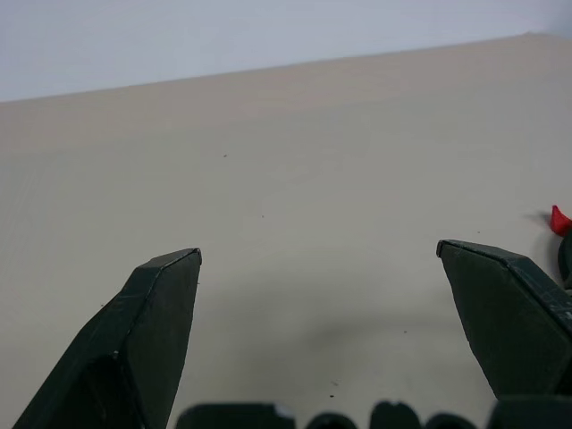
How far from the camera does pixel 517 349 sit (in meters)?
0.071

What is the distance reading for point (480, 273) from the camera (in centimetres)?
8.4

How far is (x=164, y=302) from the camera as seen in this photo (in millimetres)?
75

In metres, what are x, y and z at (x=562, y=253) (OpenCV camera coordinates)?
(0.184, 0.024, 0.227)

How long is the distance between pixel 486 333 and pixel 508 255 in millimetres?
19

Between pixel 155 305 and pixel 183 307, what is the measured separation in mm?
17

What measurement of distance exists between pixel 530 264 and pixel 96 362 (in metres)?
0.087

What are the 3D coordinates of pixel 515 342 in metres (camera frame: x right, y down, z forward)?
(0.048, 0.026, 0.071)

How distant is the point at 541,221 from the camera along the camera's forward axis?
270mm

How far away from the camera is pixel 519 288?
7.0cm

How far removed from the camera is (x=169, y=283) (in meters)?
0.079

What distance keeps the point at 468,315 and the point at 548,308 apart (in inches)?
1.06

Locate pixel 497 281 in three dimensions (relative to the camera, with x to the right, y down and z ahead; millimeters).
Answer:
(47, 14, 76)

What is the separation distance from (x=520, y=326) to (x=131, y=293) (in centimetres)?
7.9

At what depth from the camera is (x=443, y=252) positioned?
4.08 inches

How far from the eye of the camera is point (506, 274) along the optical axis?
0.073m

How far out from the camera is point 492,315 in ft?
0.258
